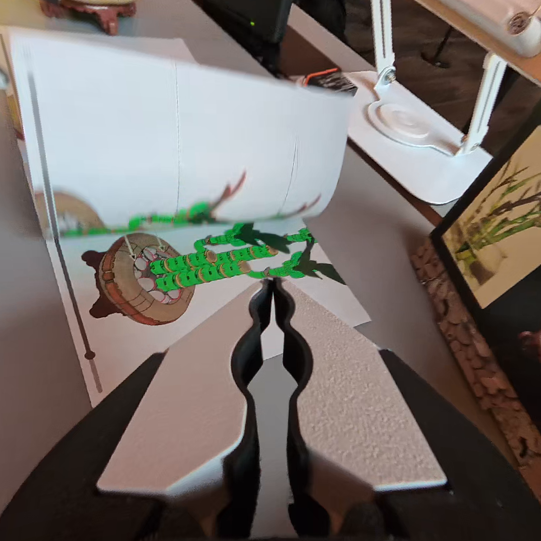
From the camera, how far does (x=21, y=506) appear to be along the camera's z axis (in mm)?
58

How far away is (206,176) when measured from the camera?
0.223 m

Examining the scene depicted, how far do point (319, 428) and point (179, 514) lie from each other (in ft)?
0.100

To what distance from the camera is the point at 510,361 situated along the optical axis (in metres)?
0.206

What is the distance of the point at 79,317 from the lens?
200mm

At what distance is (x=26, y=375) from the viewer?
0.572ft

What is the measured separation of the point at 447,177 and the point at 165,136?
0.303m

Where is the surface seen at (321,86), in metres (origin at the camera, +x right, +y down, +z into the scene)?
(0.057, -0.195, 0.422)

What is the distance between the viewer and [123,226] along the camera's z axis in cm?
22.9

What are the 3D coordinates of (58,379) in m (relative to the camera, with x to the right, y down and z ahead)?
(-0.105, 0.055, 0.176)

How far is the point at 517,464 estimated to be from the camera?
0.661 feet

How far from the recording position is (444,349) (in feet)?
0.804

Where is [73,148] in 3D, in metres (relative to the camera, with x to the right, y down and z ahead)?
(-0.095, -0.057, 0.187)

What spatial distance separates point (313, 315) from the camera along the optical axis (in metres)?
0.110
